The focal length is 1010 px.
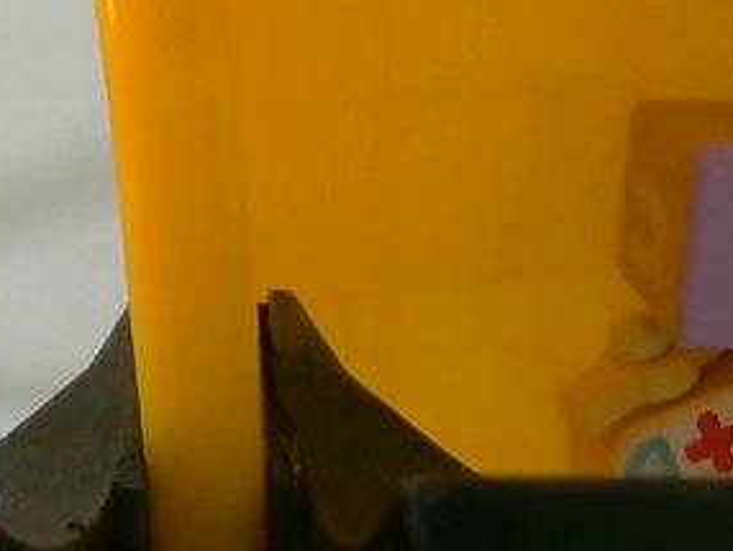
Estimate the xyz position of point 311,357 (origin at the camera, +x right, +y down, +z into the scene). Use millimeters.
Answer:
(-6, 9, 115)

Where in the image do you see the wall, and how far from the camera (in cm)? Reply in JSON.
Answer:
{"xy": [165, 39], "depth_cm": 7.8}

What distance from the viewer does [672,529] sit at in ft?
0.122

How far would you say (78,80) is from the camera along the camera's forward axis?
2.299 ft

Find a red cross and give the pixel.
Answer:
[690, 442]

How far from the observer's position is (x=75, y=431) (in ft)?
0.297

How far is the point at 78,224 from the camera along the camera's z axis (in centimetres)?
76.0

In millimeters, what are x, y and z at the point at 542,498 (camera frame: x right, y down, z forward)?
(6, 8, 38)

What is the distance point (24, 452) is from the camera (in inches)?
3.36

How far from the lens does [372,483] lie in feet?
0.268

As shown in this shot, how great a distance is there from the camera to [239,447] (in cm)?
9.1

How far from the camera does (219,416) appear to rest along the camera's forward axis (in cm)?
9.0
